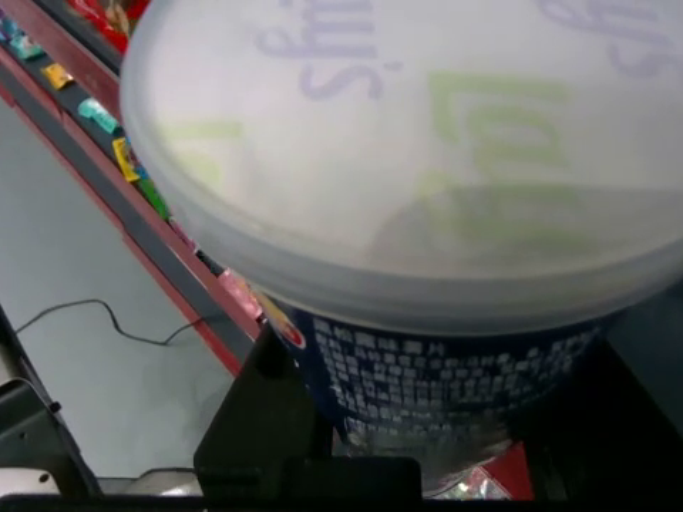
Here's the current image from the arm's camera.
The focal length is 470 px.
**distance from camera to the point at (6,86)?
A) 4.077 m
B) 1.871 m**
B

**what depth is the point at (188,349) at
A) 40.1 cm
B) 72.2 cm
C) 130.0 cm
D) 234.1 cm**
C

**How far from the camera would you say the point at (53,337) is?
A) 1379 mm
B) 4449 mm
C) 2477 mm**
A

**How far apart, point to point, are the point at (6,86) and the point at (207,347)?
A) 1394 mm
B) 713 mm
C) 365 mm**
A

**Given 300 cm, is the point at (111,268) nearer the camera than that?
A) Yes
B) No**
A

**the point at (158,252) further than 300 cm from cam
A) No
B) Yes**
A

